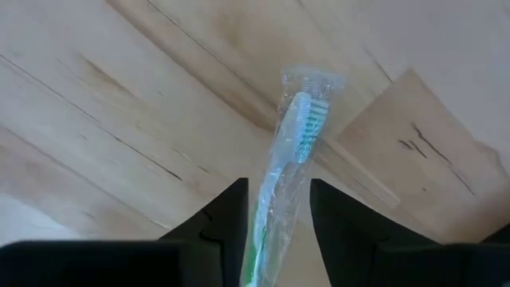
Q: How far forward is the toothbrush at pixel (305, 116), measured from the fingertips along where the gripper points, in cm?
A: 1.5 centimetres.
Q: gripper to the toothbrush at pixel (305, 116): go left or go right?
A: Right.
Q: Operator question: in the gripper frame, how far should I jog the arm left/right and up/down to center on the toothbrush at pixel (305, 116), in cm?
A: Right 1.1 centimetres / up 2.7 centimetres.
